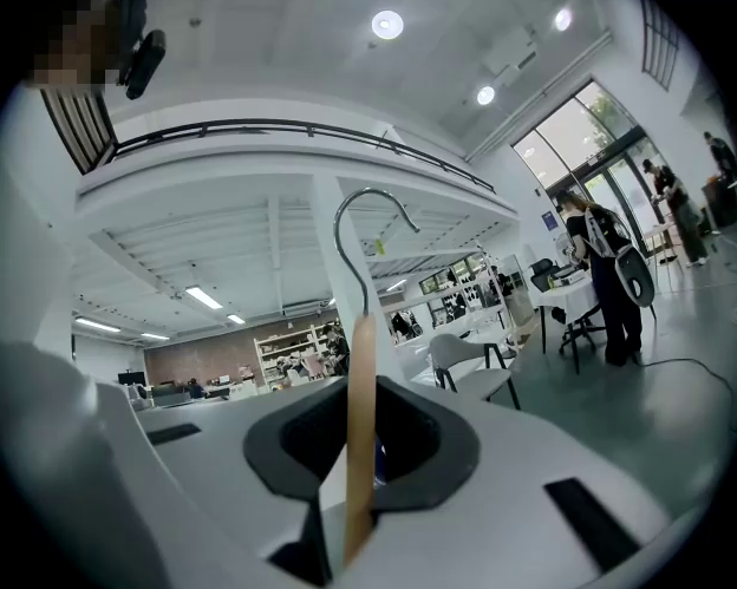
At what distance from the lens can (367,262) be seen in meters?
1.38

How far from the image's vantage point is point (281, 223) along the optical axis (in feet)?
6.85

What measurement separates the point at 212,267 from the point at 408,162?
322.5cm

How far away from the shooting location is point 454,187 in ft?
7.97

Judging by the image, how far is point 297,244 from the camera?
267.9cm

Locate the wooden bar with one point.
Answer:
(360, 418)

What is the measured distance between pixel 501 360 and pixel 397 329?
114.3 cm

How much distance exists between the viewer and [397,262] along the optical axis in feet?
5.84

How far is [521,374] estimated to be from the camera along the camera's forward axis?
154.1 centimetres

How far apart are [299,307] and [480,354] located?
4863 mm

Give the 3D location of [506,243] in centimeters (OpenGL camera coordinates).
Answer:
(411.8, 150.3, -445.1)

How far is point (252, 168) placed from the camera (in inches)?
42.49

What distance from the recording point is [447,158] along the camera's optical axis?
3.93 meters

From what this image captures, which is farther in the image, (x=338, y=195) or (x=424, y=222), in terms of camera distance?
(x=424, y=222)

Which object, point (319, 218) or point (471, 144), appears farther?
point (471, 144)

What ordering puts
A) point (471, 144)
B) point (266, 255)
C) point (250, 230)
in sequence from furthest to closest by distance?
point (471, 144), point (266, 255), point (250, 230)

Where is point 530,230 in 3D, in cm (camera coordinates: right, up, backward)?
(449.1, 174.1, -375.3)

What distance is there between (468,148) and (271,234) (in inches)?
242.69
